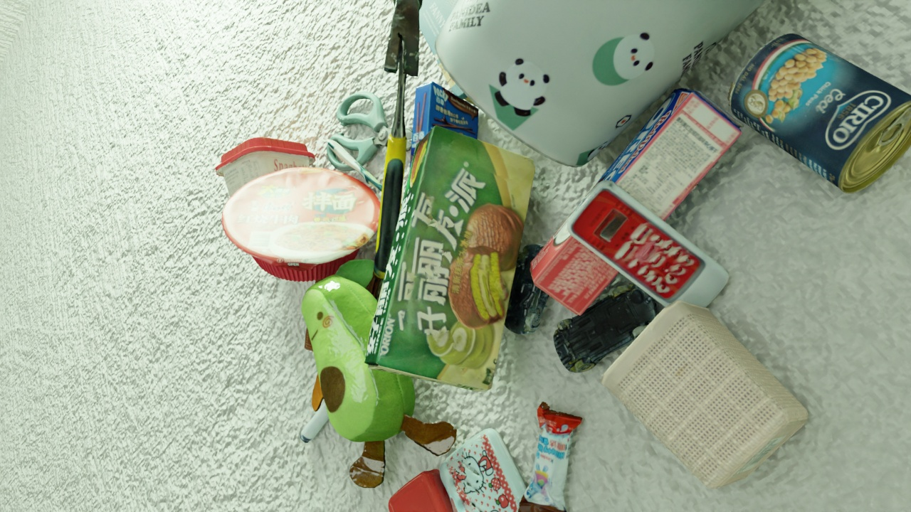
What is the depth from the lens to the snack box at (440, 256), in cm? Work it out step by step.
Opposite edges: (479, 139), (423, 379)
Actual size across the line of sight ~ 24.1 cm
Apparent size = sqrt((479 - 423)**2 + (379 - 139)**2) = 246 px
Focal length ~ 650 px
Depth = focal length * actual size / apparent size = 650 * 24.1 / 246 = 63.7 cm
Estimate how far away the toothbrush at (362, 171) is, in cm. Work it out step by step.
Opposite edges: (327, 141), (405, 141)
Actual size across the line of sight ~ 10.0 cm
Apparent size = 405 - 327 = 78 px
Depth = focal length * actual size / apparent size = 650 * 10.0 / 78 = 83.3 cm
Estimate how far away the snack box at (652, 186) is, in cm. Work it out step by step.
Opposite edges: (713, 105), (550, 297)
Actual size across the line of sight ~ 21.9 cm
Apparent size = sqrt((713 - 550)**2 + (297 - 105)**2) = 252 px
Depth = focal length * actual size / apparent size = 650 * 21.9 / 252 = 56.5 cm
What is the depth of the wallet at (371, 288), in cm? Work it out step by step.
Opposite edges: (304, 344), (380, 281)
Actual size across the line of sight ~ 12.6 cm
Apparent size = sqrt((380 - 304)**2 + (344 - 281)**2) = 99 px
Depth = focal length * actual size / apparent size = 650 * 12.6 / 99 = 82.7 cm
